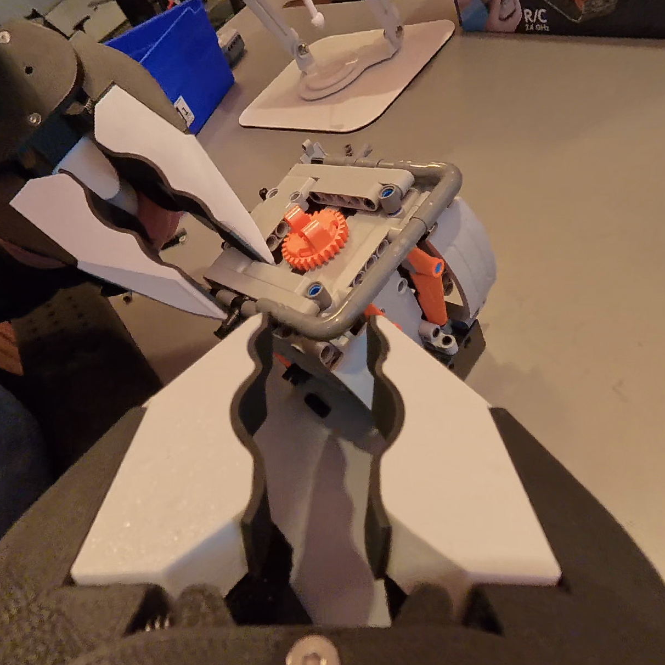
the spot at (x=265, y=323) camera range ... 0.12 m
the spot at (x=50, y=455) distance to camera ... 0.30 m
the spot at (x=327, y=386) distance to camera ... 0.27 m
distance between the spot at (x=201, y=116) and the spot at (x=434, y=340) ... 0.54 m
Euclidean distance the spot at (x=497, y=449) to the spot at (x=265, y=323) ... 0.07 m
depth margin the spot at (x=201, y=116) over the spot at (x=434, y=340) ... 0.40 m
